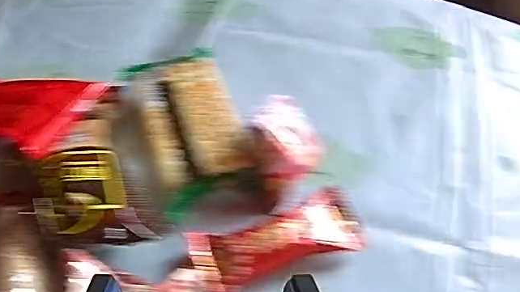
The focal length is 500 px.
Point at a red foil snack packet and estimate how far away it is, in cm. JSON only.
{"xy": [322, 226], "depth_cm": 23.7}
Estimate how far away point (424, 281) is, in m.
0.228
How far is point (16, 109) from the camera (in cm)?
27.3
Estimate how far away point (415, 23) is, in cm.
34.4
